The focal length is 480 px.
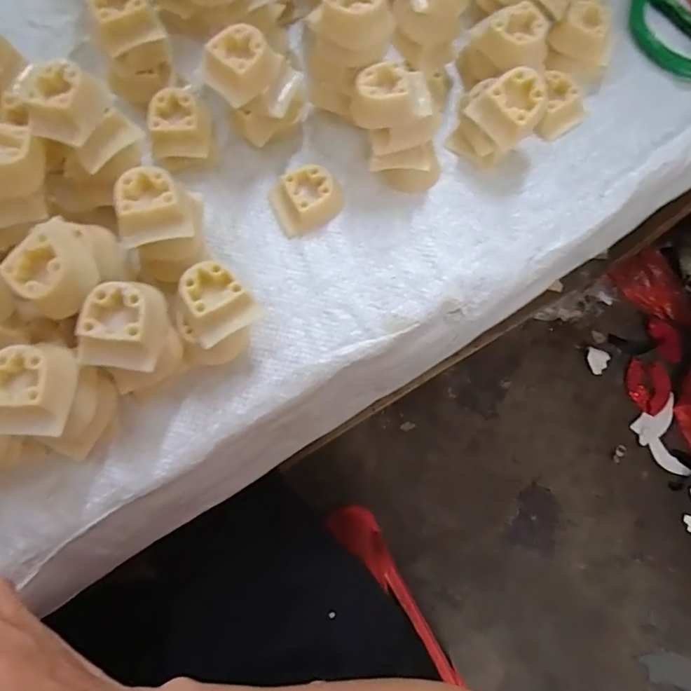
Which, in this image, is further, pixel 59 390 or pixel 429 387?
pixel 429 387

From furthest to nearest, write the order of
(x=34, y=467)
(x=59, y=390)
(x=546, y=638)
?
1. (x=546, y=638)
2. (x=34, y=467)
3. (x=59, y=390)

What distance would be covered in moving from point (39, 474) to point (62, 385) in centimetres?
7.7

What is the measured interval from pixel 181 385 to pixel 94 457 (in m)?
0.061

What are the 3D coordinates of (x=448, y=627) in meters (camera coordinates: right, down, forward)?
(0.193, 0.527, 0.896)

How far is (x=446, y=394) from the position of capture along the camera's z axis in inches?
39.59

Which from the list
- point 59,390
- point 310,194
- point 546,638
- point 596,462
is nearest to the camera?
point 59,390

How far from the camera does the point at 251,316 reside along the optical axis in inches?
10.49

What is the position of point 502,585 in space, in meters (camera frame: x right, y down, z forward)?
(0.295, 0.453, 0.905)

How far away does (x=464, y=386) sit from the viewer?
1.004 meters

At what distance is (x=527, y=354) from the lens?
1011 millimetres

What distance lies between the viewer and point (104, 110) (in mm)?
265

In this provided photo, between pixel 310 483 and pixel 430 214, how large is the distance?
0.685 m

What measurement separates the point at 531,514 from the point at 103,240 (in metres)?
0.924

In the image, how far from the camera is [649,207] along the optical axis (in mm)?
373

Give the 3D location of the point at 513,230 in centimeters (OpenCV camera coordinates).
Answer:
(11.0, -7.5, 31.5)

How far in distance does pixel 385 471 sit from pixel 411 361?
67.3 centimetres

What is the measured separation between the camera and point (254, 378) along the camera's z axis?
28.9 centimetres

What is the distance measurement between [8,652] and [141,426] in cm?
11.8

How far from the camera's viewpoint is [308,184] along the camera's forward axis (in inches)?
12.44

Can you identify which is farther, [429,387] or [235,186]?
[429,387]

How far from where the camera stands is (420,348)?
1.047 ft

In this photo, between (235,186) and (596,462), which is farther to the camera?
(596,462)
